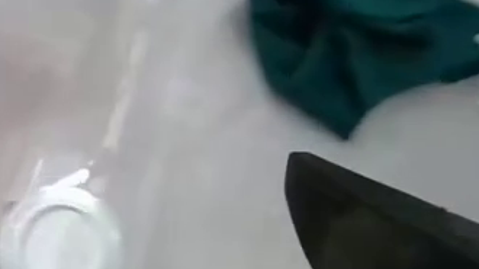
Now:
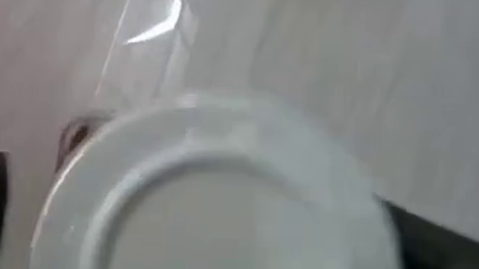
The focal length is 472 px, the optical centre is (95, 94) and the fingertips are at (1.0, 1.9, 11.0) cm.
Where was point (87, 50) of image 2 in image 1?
[12, 184]
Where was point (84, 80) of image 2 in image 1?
[12, 194]
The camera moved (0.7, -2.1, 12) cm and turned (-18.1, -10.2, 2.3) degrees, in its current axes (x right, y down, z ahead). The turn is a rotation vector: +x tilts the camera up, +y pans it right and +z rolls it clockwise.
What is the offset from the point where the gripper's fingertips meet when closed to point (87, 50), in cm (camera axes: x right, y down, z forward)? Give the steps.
In image 1: (12, 184)
Lens distortion: small, but there's too little parallax to triangulate reliably
Depth ~ 17.1 cm
Right of the camera = (x - centre x) * depth / focal length = (87 - 95) * 17.1 / 472 = -0.3 cm
Down from the camera = (y - centre y) * depth / focal length = (50 - 94) * 17.1 / 472 = -1.6 cm
From the fingertips = (right, down, depth) - fingertips = (-0.3, -1.6, 17.1) - (1.0, 1.9, 11.0) = (-1.3, -3.5, 6.1) cm
Between the fingers? no
